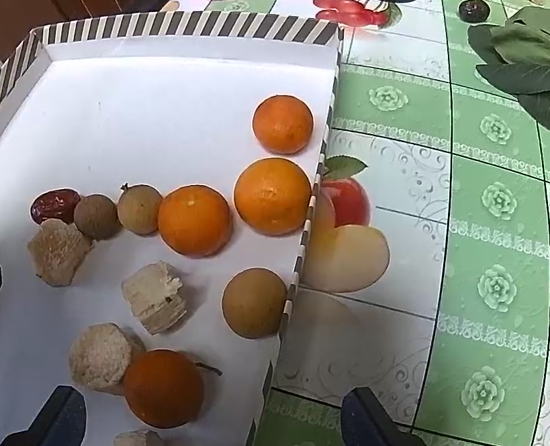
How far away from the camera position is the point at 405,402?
15.0 centimetres

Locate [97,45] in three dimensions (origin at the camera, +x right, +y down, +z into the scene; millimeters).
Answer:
(-121, -133, 261)

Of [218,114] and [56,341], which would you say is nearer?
[56,341]

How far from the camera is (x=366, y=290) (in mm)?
177

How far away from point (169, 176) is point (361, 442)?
0.539ft

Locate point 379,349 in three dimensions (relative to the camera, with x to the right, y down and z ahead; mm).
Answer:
(45, 51, 163)

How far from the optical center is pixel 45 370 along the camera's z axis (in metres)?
0.163

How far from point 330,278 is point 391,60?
0.526ft

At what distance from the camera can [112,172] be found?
0.217m

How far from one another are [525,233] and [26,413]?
0.259 metres

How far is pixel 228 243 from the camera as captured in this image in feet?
0.621

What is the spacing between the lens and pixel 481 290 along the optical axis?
0.170 meters

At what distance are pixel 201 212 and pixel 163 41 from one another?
0.150m

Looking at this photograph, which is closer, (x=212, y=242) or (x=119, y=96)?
(x=212, y=242)

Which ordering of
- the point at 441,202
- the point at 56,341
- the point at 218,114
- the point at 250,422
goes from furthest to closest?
the point at 218,114, the point at 441,202, the point at 56,341, the point at 250,422

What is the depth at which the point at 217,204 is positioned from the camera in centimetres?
17.6

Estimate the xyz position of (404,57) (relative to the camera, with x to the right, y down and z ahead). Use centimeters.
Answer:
(8.9, -11.3, 25.4)

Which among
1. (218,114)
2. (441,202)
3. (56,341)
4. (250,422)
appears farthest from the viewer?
(218,114)

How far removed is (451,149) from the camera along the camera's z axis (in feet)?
0.696

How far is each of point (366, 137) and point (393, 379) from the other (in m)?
0.126

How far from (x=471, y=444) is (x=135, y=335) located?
0.502 ft

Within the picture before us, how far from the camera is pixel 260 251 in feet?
0.611

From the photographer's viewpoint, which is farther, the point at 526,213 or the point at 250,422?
the point at 526,213
